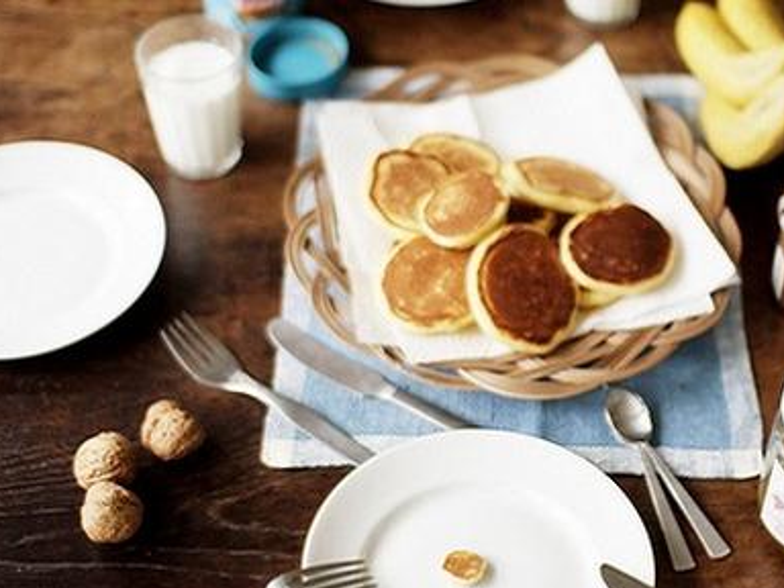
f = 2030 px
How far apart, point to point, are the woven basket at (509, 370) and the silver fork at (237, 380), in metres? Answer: 0.17 m.
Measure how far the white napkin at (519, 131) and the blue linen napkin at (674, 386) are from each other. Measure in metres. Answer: 0.23 m.
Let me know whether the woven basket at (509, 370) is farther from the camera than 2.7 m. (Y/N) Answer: N.
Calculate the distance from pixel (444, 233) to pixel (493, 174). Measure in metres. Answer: 0.07 m.
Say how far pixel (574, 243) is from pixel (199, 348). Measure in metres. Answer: 0.25 m.
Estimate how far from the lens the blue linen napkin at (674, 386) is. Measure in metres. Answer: 1.28 m.
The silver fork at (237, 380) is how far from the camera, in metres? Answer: 1.27 m.
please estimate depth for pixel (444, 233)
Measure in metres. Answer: 1.28 m.
